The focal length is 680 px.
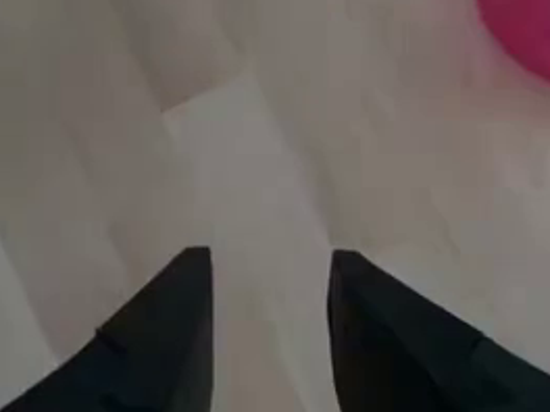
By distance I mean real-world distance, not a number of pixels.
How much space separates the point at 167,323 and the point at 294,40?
0.258 meters

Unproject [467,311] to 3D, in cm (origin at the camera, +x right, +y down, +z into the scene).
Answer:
(8.6, 4.7, 32.2)

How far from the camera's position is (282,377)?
303 millimetres

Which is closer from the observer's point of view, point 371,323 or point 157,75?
point 371,323

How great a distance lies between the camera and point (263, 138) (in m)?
0.311

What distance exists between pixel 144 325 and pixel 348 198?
244 mm

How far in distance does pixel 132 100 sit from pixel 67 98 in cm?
2.9

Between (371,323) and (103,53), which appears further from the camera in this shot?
(103,53)

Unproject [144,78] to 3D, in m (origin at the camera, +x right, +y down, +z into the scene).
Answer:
(-0.060, -0.059, 0.303)

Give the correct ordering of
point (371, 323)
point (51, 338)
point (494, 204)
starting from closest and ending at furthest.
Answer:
point (371, 323) → point (51, 338) → point (494, 204)

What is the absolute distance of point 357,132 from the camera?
0.320 m

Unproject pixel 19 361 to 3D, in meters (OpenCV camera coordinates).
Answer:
(-0.109, 0.066, 0.283)

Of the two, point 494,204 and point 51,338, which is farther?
point 494,204

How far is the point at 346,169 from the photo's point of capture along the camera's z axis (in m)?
0.317

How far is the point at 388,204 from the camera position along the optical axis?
0.319 m

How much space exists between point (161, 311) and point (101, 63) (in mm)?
241

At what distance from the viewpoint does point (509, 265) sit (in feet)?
1.075

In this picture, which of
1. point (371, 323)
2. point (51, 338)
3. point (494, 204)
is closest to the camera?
point (371, 323)

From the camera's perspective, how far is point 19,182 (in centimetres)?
28.9

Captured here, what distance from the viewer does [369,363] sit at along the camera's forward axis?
83 millimetres

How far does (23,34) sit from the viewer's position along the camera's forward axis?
295 millimetres

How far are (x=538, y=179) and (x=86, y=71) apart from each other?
8.59 inches

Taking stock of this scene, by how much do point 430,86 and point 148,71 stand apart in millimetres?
134
